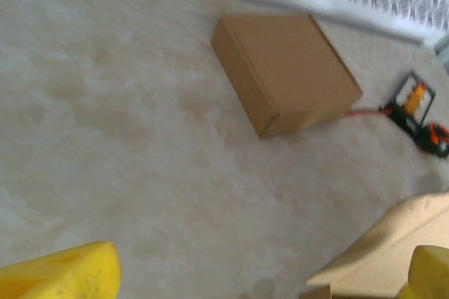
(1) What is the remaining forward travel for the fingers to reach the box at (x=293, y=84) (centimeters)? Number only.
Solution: 32.7
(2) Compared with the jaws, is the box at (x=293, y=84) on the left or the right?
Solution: right
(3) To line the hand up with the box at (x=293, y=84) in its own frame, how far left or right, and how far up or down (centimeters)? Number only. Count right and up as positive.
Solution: (3.5, -4.8)
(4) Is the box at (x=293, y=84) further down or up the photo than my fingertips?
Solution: up
